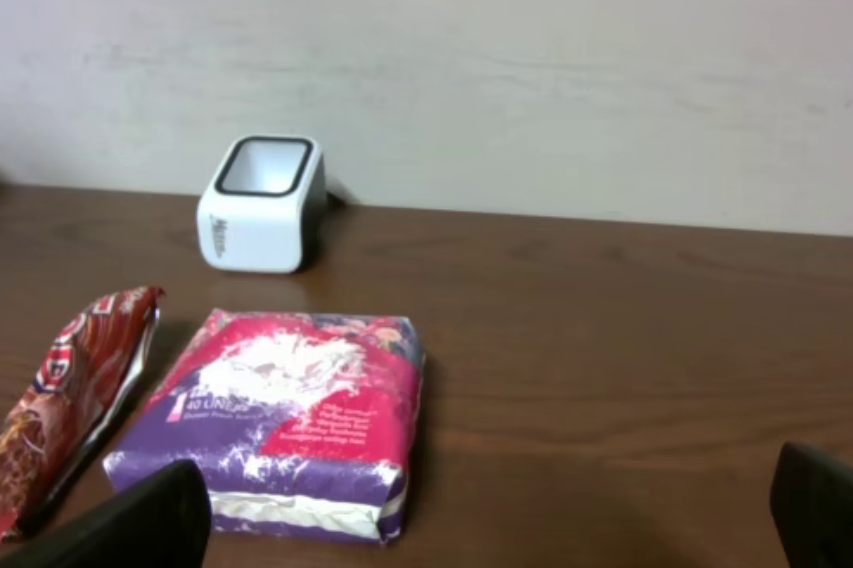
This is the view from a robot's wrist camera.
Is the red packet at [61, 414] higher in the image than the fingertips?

yes

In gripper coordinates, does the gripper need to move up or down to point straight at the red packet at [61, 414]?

down

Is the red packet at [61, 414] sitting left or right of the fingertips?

left

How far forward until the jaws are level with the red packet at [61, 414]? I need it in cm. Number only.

15.7

